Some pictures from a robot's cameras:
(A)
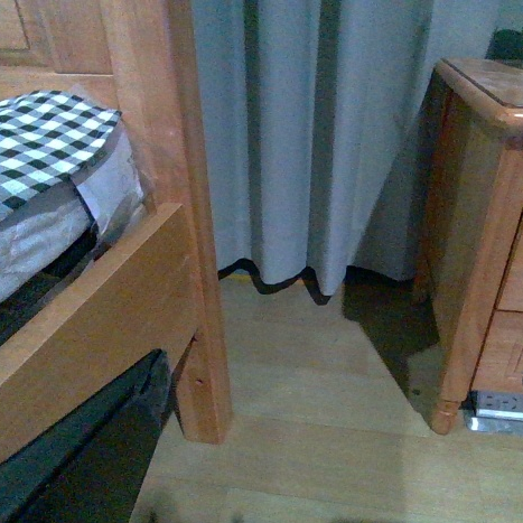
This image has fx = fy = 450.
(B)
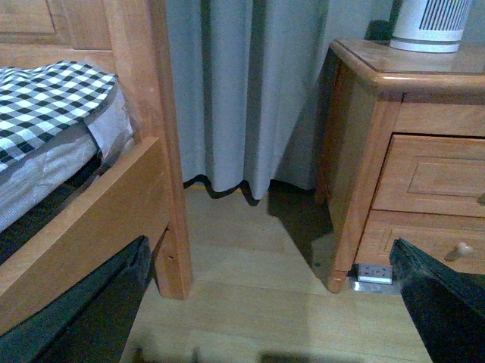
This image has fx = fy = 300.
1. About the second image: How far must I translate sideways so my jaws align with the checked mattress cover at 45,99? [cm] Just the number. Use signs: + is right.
-21.7
